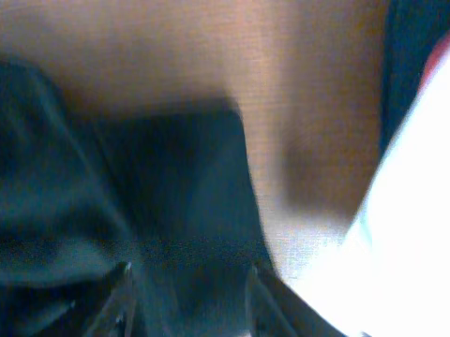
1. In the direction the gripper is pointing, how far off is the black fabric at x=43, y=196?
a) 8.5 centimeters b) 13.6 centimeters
a
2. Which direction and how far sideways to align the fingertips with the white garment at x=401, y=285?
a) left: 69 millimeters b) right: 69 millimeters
b
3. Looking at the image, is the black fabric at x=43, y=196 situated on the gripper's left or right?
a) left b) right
a
